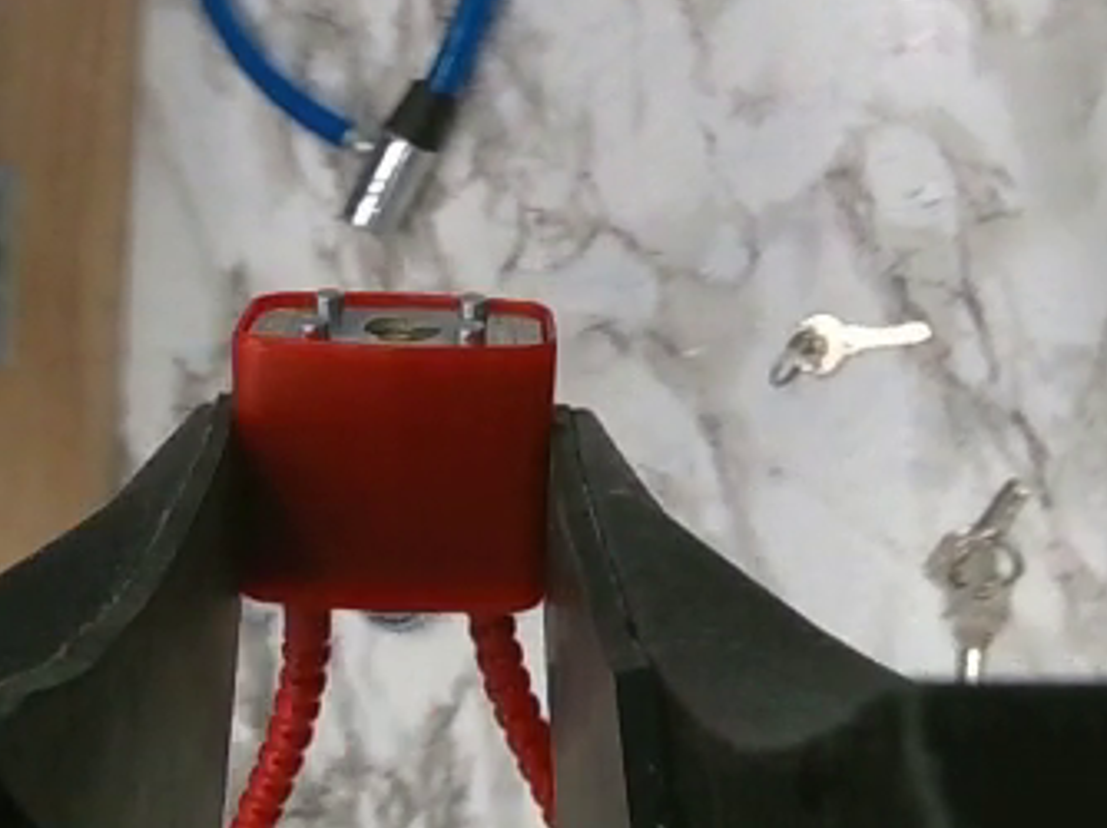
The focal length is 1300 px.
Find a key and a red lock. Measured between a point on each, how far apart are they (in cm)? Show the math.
Key: at (823, 346), depth ≈ 43.1 cm
Red lock: at (396, 412), depth ≈ 13.1 cm
Difference in the image plane ≈ 12.8 cm
Depth difference = 43.1 - 13.1 = 30.0 cm
Total distance = √(difference in the image plane² + depth difference²) = √(12.8² + 30.0²) = 32.6 cm
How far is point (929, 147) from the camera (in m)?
0.417
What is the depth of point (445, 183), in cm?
51.4
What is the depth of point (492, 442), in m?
0.132
